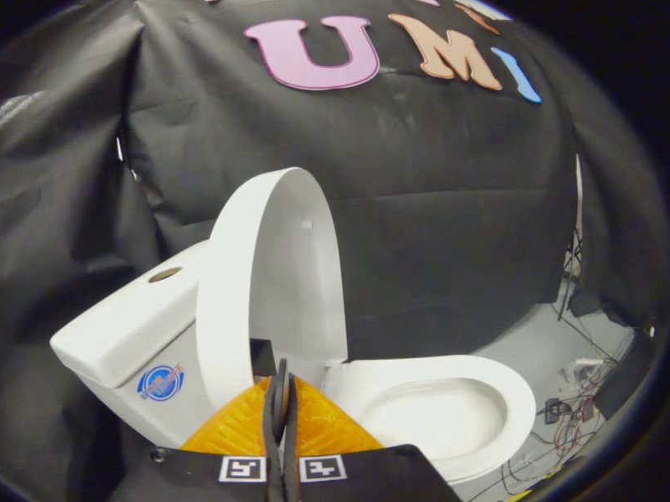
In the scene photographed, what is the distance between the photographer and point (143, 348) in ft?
0.524

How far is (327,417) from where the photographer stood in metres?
0.091

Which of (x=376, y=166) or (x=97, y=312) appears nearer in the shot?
(x=97, y=312)

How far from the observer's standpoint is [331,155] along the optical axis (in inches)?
22.52

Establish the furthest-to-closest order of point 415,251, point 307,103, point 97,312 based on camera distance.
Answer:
point 415,251 > point 307,103 > point 97,312

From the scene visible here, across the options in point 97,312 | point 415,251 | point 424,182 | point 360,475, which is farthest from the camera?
point 415,251

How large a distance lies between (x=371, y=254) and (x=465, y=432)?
19.82 inches

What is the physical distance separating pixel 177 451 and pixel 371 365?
0.457 meters

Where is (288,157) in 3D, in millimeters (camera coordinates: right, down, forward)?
(-95, -241, 561)

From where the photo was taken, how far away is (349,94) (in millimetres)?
524

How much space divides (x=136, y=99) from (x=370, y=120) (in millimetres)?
563

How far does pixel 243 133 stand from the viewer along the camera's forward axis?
52.7cm

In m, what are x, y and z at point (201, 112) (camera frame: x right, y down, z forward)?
(-0.282, -0.382, 0.489)

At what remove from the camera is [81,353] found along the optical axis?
0.116 meters

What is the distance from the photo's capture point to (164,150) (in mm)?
483

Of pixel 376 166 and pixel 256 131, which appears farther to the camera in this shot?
pixel 376 166

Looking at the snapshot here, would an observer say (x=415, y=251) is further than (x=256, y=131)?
Yes

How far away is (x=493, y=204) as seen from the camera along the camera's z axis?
657 millimetres

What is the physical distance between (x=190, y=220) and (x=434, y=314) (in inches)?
28.51

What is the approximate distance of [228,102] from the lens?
494 mm

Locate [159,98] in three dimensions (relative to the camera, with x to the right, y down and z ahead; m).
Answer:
(-0.383, -0.444, 0.441)

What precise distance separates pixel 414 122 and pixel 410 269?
0.429 metres

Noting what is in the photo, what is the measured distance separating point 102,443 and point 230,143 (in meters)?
0.718
